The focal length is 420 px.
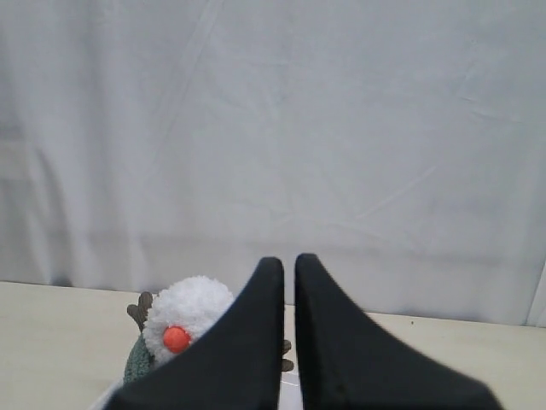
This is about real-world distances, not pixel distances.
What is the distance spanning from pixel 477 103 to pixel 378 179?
191mm

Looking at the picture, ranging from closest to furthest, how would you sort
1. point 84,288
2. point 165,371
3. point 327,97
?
point 165,371, point 327,97, point 84,288

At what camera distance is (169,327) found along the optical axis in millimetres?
444

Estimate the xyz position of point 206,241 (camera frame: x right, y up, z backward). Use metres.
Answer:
(-0.127, -0.102, -0.807)

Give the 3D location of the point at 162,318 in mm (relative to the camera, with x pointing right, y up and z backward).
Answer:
(-118, -139, -453)

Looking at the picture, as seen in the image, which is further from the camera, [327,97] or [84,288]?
[84,288]

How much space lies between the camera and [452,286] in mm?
755

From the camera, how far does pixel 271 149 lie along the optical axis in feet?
2.411

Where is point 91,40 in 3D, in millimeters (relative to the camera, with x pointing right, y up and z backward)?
(-309, 252, -726)

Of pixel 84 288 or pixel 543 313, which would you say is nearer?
pixel 543 313

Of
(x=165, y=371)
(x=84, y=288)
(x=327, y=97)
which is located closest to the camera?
(x=165, y=371)

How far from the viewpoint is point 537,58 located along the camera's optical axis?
24.81 inches

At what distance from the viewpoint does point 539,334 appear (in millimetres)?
730

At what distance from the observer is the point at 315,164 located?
0.731 meters

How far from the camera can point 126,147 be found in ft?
2.546

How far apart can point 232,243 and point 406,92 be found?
1.334 feet

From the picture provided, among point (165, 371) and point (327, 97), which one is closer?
point (165, 371)

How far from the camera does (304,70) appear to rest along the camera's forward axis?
0.685 meters

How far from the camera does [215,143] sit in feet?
2.456

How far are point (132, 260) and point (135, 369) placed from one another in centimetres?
40.8

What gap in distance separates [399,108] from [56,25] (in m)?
0.595

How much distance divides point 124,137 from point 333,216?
0.406 m

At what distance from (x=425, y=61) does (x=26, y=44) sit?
0.676 m
